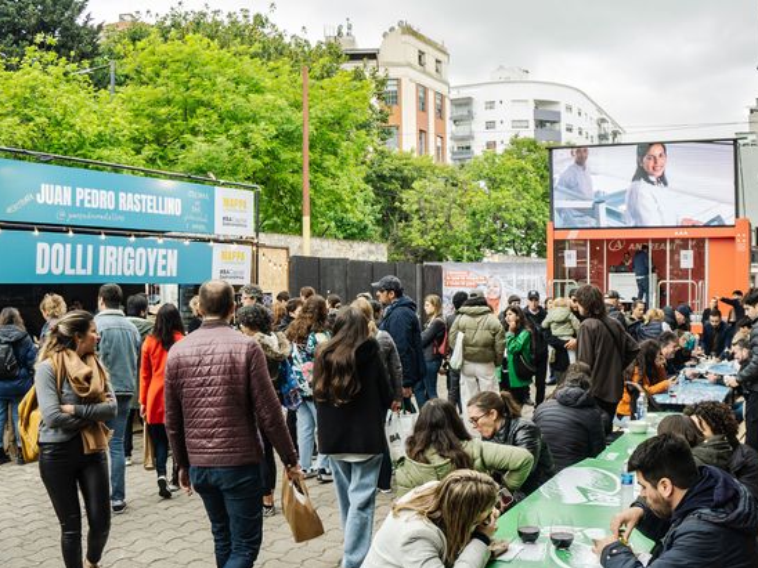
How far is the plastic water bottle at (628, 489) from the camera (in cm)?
479.7
